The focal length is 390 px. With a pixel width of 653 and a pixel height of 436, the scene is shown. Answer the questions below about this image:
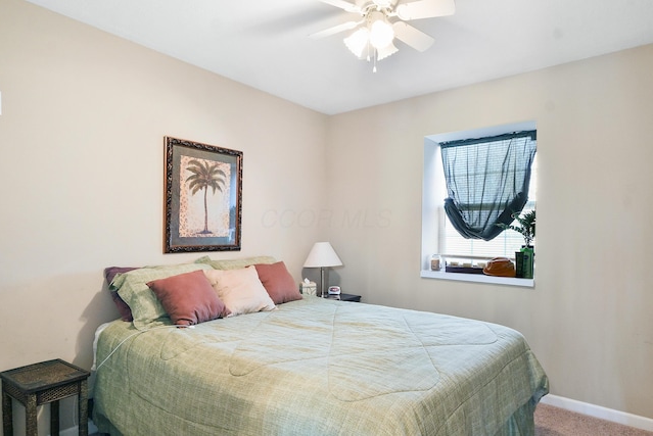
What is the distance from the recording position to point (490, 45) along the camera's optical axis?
2707mm

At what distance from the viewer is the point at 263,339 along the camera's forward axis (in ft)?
6.89

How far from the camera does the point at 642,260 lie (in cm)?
265

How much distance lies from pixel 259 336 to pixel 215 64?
2.17 m

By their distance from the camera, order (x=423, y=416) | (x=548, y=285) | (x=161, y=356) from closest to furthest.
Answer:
(x=423, y=416) < (x=161, y=356) < (x=548, y=285)

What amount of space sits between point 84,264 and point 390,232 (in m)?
2.63

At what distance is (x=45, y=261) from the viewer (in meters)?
2.32

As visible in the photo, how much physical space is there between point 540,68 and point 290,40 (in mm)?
1969

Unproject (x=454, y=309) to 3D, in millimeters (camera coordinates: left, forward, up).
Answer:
(-1143, 3502, -823)

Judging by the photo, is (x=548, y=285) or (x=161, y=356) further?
(x=548, y=285)

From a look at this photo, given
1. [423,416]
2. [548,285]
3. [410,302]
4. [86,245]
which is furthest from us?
[410,302]

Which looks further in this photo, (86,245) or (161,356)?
(86,245)

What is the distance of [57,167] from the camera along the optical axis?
7.80 feet

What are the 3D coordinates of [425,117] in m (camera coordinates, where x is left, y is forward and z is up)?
(-0.94, 3.72, 0.95)

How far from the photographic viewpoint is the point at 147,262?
2824 mm

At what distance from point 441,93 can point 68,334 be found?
3.46m

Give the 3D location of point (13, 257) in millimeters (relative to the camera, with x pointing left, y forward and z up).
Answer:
(1764, 2203, -225)

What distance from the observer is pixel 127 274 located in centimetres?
246

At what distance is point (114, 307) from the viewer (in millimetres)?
2635

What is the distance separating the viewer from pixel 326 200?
4437 mm

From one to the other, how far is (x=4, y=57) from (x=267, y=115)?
2.00 metres

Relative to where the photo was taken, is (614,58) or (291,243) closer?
(614,58)

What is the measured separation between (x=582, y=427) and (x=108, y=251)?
3.40m
